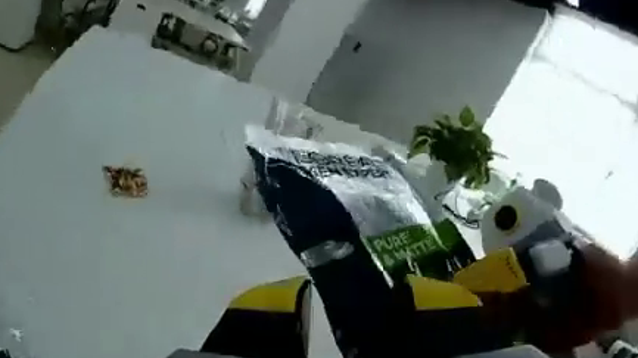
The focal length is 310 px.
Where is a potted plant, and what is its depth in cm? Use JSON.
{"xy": [458, 143], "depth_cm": 117.8}
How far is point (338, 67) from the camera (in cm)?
376.9
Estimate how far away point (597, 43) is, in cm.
203.1
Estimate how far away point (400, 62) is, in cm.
325.4
